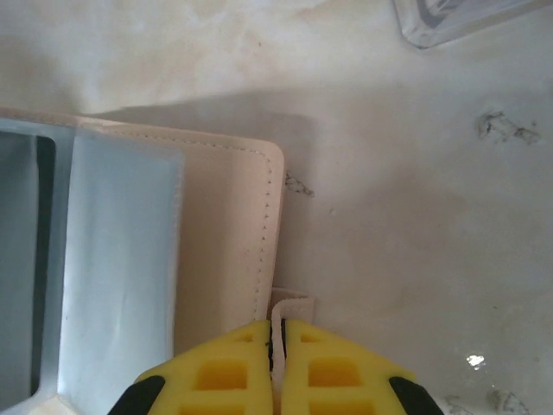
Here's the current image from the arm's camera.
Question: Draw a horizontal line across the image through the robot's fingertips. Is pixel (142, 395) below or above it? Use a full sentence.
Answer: Pixel (142, 395) appears below the robot's fingertips in the image.

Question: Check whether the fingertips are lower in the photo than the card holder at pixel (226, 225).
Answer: Yes.

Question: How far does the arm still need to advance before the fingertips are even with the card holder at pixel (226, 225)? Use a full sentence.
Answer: The approach-axis offset between the TCP and the card holder at pixel (226, 225) is 0.7 in.

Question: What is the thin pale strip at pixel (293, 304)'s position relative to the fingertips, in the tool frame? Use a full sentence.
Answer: In the end effector's own frame, reaching the thin pale strip at pixel (293, 304) takes a move of 0.2 in to the right, 0.2 in up and 0.3 in forward.

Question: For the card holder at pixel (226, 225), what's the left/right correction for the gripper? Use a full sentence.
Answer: The lateral move that lines the hand up with the card holder at pixel (226, 225) is 0.6 in to the left.

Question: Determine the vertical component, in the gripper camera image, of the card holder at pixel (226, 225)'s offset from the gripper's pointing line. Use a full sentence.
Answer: In the end effector frame, the vertical misalignment between the approach axis and the card holder at pixel (226, 225) is 1.0 in up.

